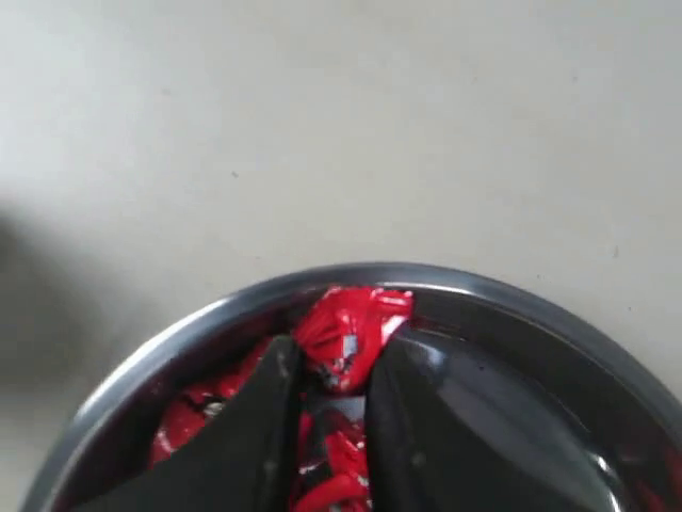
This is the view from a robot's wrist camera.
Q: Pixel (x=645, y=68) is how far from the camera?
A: 20.7 centimetres.
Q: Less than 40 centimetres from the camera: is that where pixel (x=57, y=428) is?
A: Yes.
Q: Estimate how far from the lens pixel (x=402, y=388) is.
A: 9.1 centimetres.
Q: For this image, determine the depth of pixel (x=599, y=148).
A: 20.4 centimetres.
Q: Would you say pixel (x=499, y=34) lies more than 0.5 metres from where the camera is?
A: No.
